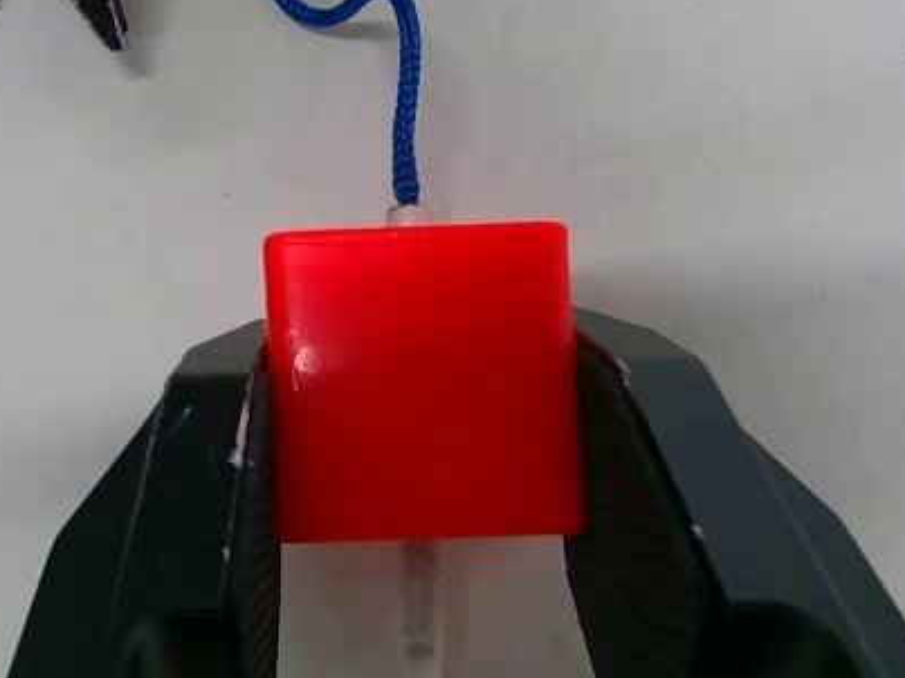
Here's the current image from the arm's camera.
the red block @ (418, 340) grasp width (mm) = 28
